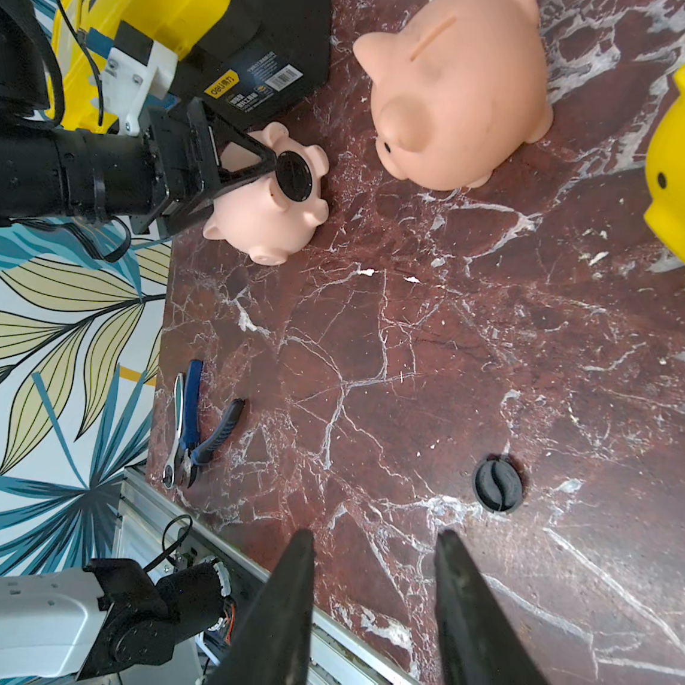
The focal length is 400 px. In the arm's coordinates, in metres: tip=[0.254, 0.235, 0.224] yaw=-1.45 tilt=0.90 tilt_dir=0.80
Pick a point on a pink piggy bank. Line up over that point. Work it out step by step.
Pink piggy bank: pixel (458, 72)
Where the gripper would land: (579, 457)
Offset right in the image ≈ -0.023 m
Offset up in the image ≈ 0.205 m
Image right, in the arm's axes = (cos(yaw), sin(yaw)) = (cos(-1.45), sin(-1.45)) = (0.121, -0.993)
Image up, in the arm's axes = (-sin(yaw), cos(yaw)) = (0.993, 0.121)
Move = offset right × image right + offset up × image up = -0.023 × (0.121, -0.993) + 0.205 × (0.993, 0.121) = (0.201, 0.048) m
Goal = tip + move = (0.254, 0.235) + (0.201, 0.048) = (0.455, 0.283) m
Length of the move = √(0.201² + 0.048²) = 0.207 m
Lined up before moving (within 0.02 m)? 0.207 ≥ 0.02, so no
